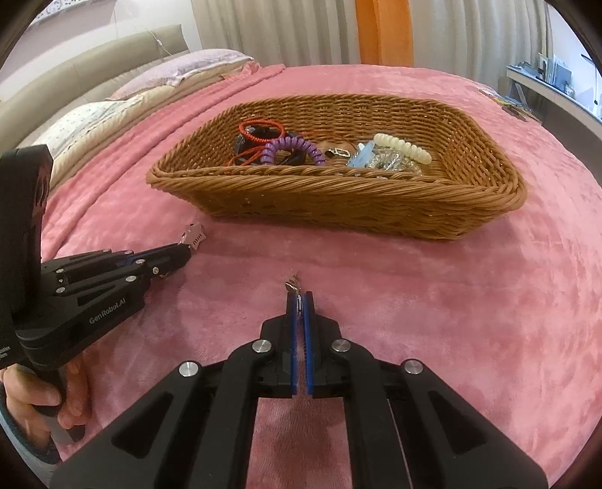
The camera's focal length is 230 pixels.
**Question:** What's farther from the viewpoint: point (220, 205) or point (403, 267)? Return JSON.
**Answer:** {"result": "point (220, 205)"}

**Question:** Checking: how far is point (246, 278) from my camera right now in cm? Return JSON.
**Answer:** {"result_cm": 15.4}

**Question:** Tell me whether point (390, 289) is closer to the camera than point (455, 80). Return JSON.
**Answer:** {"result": true}

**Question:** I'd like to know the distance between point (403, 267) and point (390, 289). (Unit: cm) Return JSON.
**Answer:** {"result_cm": 1.9}

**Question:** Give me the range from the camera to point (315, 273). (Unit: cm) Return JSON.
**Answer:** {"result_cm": 14.9}

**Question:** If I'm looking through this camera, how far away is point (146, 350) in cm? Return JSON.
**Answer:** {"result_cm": 12.2}

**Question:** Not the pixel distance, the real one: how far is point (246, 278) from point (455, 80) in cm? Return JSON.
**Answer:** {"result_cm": 116.3}

